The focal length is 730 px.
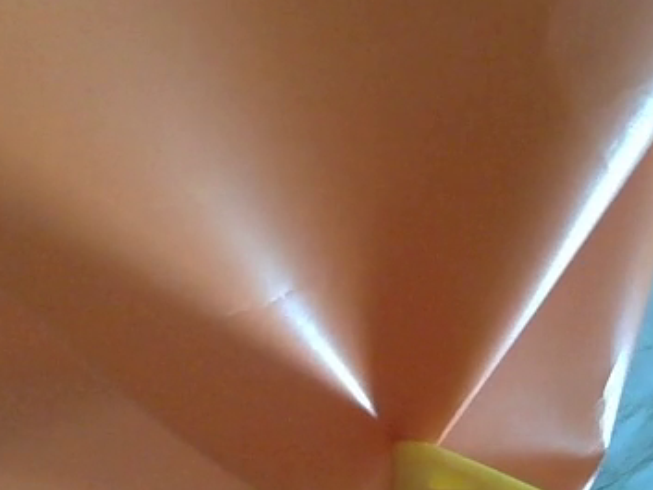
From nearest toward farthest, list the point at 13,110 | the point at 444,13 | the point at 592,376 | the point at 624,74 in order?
the point at 13,110
the point at 444,13
the point at 624,74
the point at 592,376

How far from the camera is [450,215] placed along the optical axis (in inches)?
5.87

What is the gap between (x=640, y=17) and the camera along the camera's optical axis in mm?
160

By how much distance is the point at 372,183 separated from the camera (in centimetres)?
14.3

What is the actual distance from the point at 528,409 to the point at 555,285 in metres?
0.032

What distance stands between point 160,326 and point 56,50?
50 millimetres

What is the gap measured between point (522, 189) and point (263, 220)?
2.23 inches

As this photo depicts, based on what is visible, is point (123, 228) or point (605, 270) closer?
point (123, 228)

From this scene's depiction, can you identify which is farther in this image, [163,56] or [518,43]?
[518,43]

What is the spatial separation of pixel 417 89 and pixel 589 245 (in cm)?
6.4

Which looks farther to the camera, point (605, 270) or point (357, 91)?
point (605, 270)

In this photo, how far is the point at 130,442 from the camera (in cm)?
14.0

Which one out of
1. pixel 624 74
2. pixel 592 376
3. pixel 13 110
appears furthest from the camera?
pixel 592 376

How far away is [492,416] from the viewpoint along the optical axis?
17.2 cm

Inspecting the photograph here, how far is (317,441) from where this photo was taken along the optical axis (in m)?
0.148

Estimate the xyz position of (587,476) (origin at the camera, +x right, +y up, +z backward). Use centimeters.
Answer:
(7.2, -6.4, -19.3)

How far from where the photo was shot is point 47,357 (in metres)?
0.132

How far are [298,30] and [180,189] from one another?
1.41 inches

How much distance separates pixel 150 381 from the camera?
0.451 feet

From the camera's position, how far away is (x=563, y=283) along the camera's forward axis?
0.173m

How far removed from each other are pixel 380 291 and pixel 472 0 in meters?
0.061

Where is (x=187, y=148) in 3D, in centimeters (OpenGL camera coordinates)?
(-2.4, 1.7, -13.1)

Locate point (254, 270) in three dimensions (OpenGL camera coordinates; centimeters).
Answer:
(-1.3, -0.5, -13.8)
